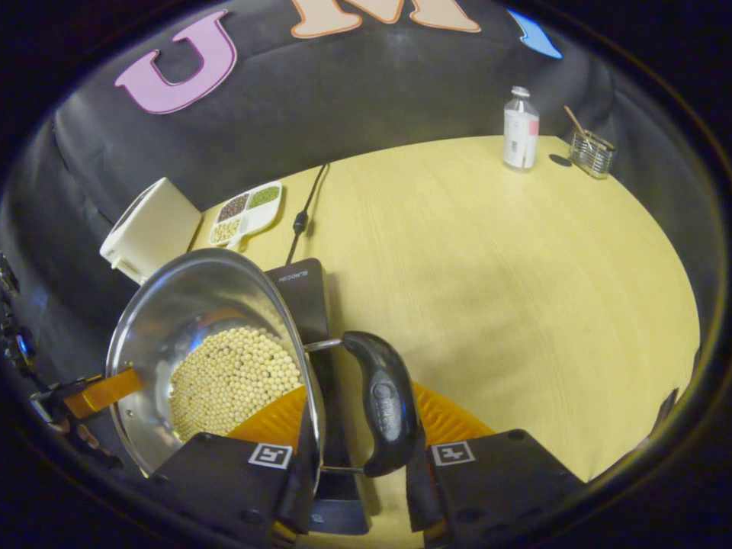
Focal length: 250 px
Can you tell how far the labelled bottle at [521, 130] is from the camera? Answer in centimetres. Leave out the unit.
26.2
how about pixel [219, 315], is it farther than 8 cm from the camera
yes
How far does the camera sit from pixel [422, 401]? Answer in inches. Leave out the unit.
4.3
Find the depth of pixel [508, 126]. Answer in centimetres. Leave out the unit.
27.7
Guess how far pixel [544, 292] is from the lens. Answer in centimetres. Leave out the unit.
22.0
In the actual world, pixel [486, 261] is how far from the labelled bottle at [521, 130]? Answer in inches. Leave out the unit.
10.6
